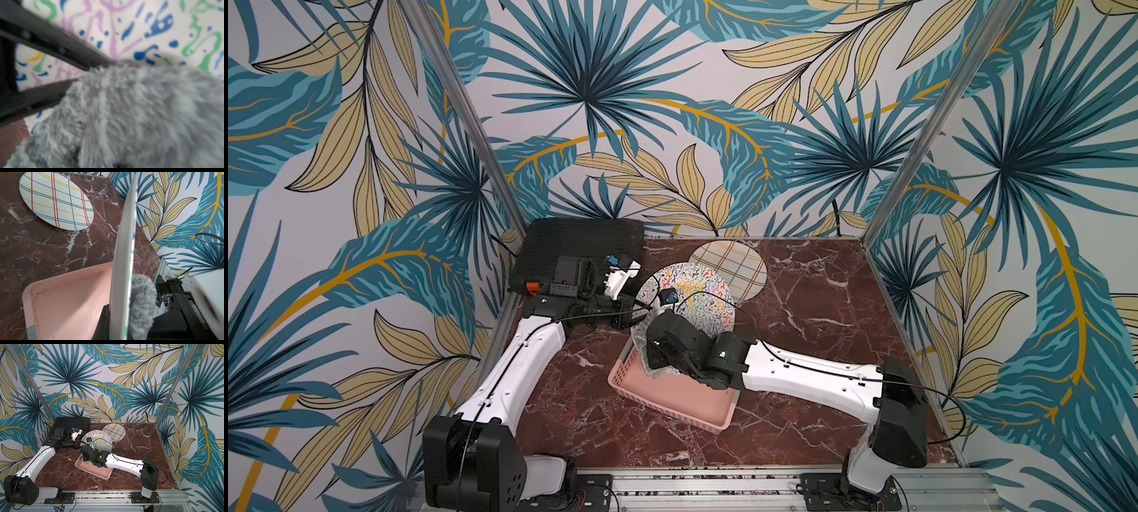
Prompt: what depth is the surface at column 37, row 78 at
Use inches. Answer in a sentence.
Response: From where the picture was taken, the surface at column 37, row 78 is about 2.7 inches away.

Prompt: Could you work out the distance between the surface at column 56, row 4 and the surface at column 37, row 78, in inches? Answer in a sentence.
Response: Going straight from the surface at column 56, row 4 to the surface at column 37, row 78 covers 1.5 inches.

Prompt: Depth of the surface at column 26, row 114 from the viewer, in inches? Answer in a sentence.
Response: The depth at the surface at column 26, row 114 is 2.5 inches.

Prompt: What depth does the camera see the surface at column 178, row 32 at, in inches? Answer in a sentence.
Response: From the viewpoint of this photo, the surface at column 178, row 32 is 2.5 inches away.

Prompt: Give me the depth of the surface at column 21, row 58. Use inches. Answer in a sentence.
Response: The distance between the lens and the surface at column 21, row 58 is 2.4 inches.

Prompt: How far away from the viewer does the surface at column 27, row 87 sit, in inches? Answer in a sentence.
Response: Seen from the camera, the surface at column 27, row 87 lies at a depth of 2.7 inches.

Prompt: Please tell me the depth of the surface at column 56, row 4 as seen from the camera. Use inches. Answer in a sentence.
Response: The distance between the lens and the surface at column 56, row 4 is 2.1 inches.

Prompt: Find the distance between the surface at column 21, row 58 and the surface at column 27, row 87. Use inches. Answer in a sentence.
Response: The surface at column 21, row 58 and the surface at column 27, row 87 sit about 0.6 inches from each other.

